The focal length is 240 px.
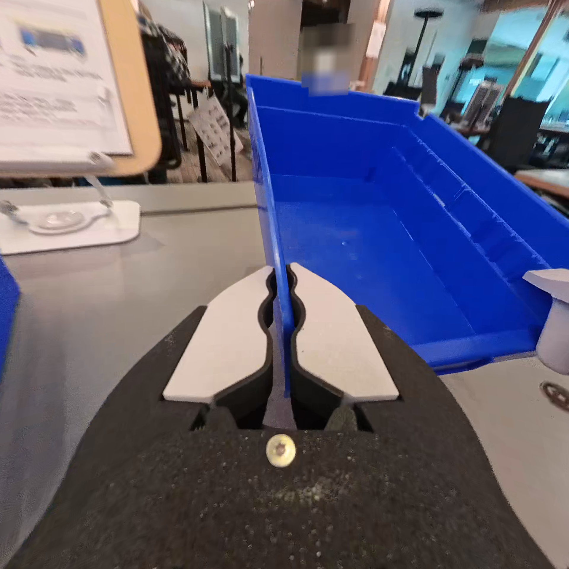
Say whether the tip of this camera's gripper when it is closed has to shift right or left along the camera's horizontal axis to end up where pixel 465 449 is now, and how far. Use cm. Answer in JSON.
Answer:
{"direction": "right", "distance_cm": 4.1}

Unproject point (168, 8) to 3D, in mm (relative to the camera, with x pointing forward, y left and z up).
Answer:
(4093, 1984, 4728)

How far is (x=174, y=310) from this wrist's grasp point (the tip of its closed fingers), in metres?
0.199

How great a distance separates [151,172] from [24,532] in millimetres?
2131

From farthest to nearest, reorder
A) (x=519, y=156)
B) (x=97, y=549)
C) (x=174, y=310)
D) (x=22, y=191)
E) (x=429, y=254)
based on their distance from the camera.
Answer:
1. (x=519, y=156)
2. (x=22, y=191)
3. (x=174, y=310)
4. (x=429, y=254)
5. (x=97, y=549)

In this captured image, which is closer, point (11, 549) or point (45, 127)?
point (11, 549)

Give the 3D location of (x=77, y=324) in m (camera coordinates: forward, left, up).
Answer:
(0.259, 0.224, -0.043)

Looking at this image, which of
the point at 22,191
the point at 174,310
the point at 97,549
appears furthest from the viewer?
the point at 22,191

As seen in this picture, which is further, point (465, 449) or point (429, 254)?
point (429, 254)

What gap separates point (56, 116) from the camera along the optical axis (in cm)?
28.0

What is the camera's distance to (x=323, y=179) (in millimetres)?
332

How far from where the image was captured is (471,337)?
14.9cm

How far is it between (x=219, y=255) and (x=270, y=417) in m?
0.258

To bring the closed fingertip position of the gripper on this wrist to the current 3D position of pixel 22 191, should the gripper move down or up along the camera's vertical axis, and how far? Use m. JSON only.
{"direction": "up", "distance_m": 0.182}

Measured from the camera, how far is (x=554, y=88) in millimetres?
4733

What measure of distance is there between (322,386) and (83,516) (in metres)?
0.053

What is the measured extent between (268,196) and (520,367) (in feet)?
1.107

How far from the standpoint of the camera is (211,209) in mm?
516

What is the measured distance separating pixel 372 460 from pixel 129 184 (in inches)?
84.59

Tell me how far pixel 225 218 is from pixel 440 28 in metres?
7.597

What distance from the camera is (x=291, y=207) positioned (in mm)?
287

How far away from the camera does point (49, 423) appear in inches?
7.34

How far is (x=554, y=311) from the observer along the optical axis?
6.03 inches

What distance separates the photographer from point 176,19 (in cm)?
417.1

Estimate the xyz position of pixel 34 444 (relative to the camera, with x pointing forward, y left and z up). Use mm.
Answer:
(176, 184, -118)

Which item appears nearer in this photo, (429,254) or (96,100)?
(429,254)

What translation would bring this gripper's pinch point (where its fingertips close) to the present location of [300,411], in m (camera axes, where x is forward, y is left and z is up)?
(0.063, -0.016, -0.119)
